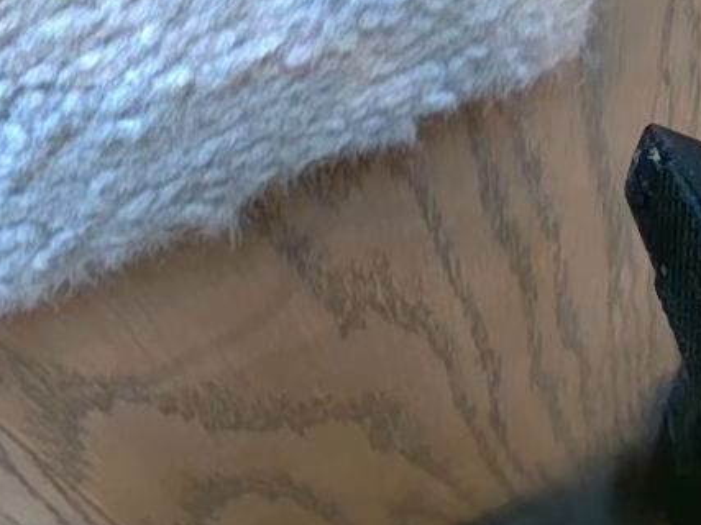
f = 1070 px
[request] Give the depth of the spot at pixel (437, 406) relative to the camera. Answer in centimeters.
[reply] 28.8 cm.
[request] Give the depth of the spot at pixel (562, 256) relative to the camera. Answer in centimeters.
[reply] 24.4 cm.
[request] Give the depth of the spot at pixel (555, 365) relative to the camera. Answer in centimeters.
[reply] 29.2 cm.
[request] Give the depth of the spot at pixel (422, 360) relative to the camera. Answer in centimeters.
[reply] 26.3 cm.
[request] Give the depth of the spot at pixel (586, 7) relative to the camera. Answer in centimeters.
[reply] 17.4 cm.
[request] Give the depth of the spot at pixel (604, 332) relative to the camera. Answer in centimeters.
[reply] 28.8 cm.
